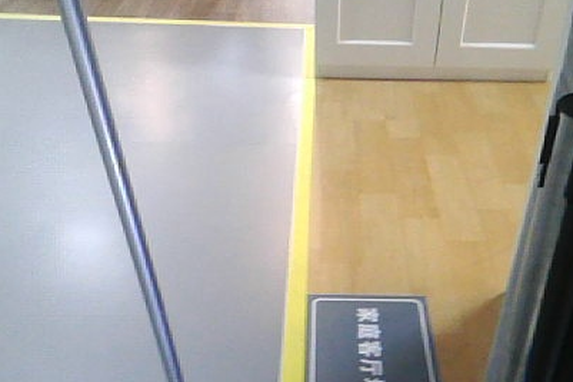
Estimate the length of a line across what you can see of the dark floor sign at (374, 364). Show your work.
Actual size: about 28.5 cm
Edge pixels: (309, 364), (435, 364)
Size in pixels = 435 - 309 = 126 px
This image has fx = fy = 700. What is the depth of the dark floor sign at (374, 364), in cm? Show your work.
Distance = focal length * actual size / size in pixels = 700 * 28.5 / 126 = 158.3 cm
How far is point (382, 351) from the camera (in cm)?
162.5
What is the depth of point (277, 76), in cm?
277.9
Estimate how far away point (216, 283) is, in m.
1.80
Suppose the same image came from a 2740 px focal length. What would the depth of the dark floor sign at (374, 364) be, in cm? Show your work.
Distance = focal length * actual size / size in pixels = 2740 * 28.5 / 126 = 619.8 cm
